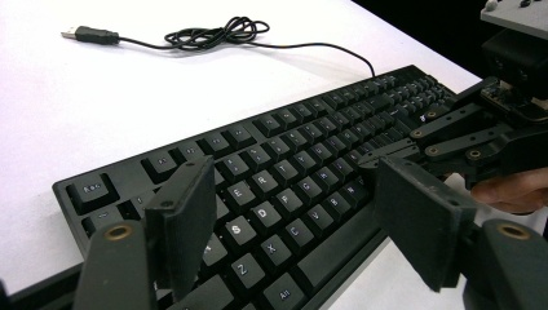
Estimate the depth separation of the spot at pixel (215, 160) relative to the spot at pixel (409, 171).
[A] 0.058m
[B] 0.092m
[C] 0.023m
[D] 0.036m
B
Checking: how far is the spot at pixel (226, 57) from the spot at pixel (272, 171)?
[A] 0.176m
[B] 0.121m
A
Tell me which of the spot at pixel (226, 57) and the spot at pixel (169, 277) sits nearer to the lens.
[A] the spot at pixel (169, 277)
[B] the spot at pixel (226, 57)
A
